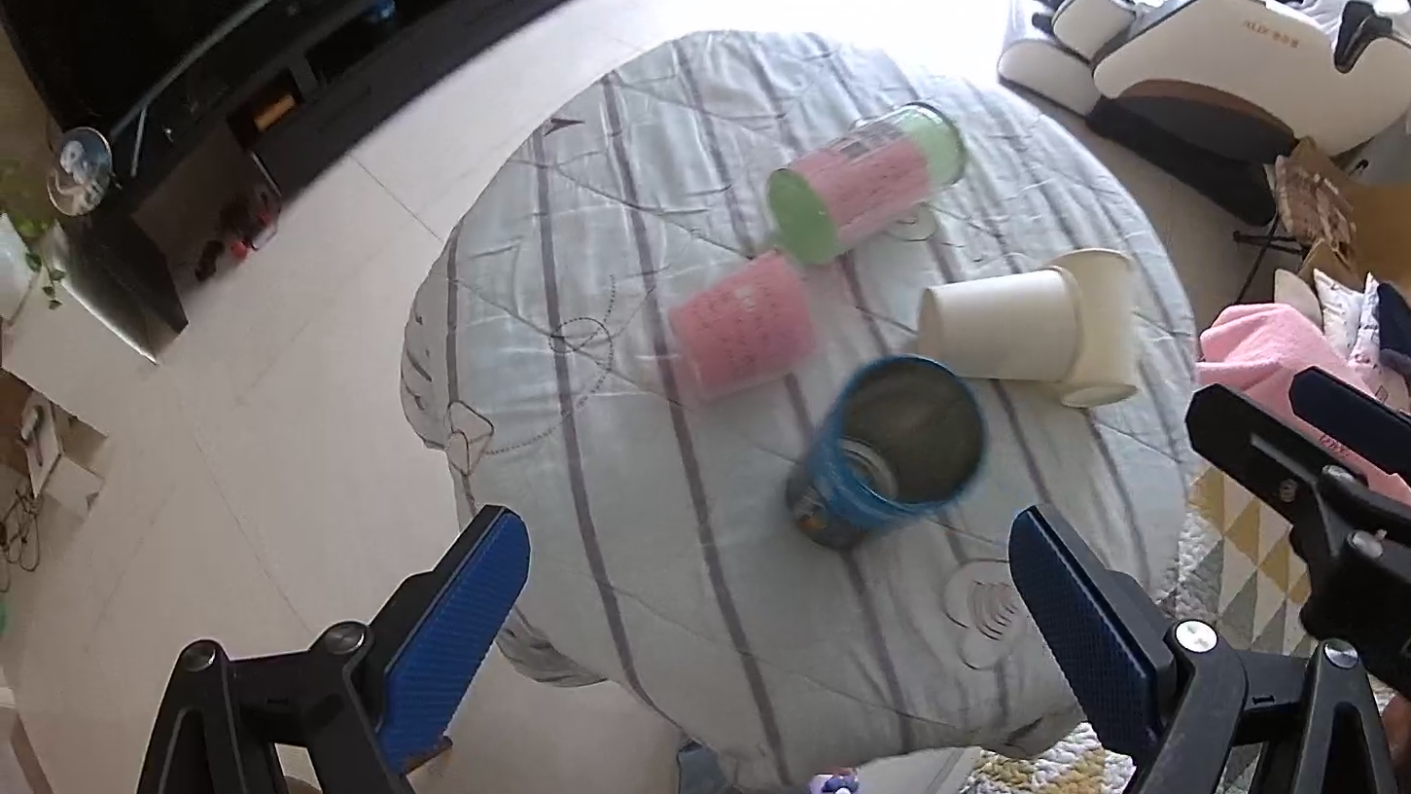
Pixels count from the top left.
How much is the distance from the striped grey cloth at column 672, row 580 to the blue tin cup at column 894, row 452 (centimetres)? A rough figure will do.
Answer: 13 cm
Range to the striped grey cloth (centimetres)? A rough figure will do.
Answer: 28 cm
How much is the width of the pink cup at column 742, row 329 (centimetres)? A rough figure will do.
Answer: 7 cm
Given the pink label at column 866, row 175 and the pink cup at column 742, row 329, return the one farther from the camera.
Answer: The pink label
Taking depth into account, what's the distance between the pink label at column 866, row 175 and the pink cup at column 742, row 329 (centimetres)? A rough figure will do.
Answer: 13 cm
